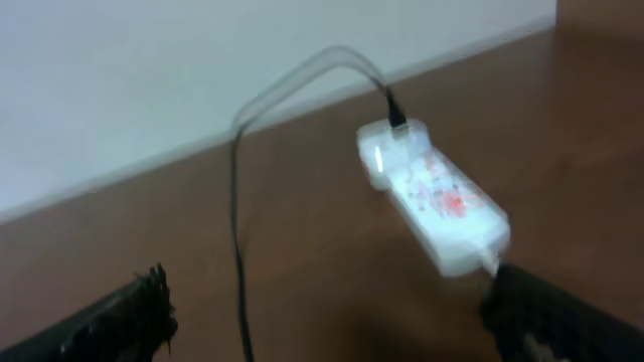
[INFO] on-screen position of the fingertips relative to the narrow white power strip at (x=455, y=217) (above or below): Below
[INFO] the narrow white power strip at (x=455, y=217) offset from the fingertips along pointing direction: 0.163 meters
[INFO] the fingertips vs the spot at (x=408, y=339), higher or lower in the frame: Higher
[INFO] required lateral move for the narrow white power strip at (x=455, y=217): Right
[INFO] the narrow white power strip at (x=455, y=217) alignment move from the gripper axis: Right: 0.113 meters / down: 0.071 meters
